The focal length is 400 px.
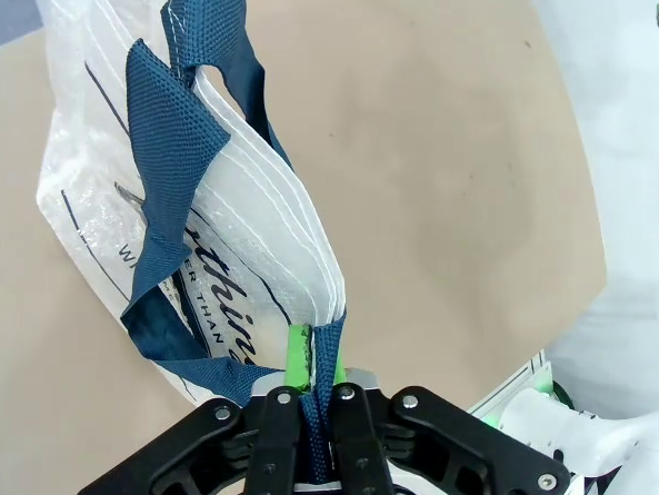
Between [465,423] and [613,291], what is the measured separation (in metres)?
1.471

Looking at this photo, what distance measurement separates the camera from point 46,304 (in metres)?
0.300

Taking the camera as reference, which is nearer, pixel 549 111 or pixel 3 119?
pixel 3 119

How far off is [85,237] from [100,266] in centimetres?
3.0

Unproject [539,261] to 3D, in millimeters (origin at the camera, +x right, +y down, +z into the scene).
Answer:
(313, 22, 544)

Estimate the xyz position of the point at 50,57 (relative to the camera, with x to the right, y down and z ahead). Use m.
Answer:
(-0.264, -0.180, 0.285)

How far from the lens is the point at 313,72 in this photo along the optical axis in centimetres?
39.7

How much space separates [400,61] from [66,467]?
582mm

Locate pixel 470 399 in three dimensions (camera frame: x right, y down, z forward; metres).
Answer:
(0.191, 0.206, 0.496)

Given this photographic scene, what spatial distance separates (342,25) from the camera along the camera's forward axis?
41.0cm

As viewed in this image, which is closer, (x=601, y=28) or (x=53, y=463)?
(x=53, y=463)

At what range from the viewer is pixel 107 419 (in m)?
0.321

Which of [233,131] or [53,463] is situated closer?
[233,131]

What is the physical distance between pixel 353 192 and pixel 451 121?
0.555 feet

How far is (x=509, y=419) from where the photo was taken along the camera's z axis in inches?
27.25

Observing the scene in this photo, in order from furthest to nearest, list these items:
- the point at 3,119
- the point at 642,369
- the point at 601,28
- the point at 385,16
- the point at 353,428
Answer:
the point at 642,369, the point at 601,28, the point at 385,16, the point at 3,119, the point at 353,428

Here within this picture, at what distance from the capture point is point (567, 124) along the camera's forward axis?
57.8 centimetres

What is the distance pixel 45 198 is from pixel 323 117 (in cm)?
28.7

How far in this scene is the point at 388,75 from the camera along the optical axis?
1.421ft

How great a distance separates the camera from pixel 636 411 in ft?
3.859

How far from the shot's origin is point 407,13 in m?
0.444

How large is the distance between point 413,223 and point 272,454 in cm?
38.8

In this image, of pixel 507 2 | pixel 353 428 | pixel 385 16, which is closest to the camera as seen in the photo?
pixel 353 428
